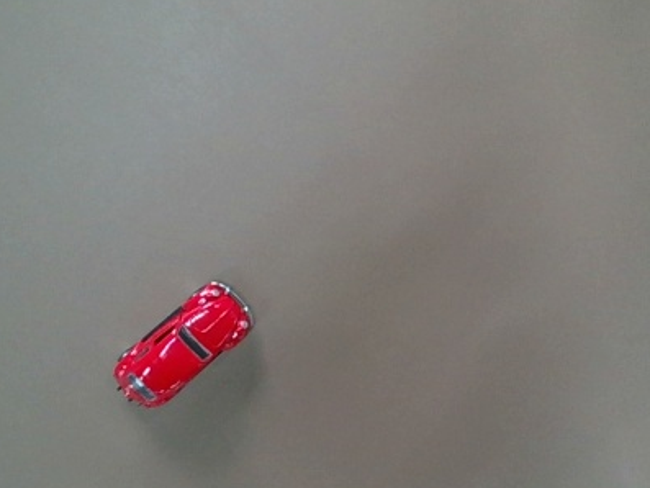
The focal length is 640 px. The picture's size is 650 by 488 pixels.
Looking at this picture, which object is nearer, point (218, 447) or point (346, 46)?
point (346, 46)

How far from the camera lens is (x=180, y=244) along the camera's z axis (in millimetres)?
462

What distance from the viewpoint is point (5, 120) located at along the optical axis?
1.422 ft

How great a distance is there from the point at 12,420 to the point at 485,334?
0.36 meters

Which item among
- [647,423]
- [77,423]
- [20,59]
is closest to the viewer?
[20,59]

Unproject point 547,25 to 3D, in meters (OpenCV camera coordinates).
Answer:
(0.160, -0.156, 0.462)

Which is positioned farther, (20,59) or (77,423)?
(77,423)

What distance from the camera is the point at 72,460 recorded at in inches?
18.71

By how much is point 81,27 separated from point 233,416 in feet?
0.97

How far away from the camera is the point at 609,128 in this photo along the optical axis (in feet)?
1.57

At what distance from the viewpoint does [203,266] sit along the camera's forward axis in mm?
466

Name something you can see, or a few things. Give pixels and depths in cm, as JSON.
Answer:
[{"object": "red beetle toy", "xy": [184, 344], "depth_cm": 43.7}]

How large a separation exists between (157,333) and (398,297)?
0.18 meters

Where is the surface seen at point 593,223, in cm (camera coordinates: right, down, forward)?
(20.9, -1.6, 48.9)

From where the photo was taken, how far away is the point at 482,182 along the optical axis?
47.5 cm

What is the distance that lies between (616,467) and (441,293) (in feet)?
0.74

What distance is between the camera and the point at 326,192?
464 mm

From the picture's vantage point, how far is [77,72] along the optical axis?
0.43m
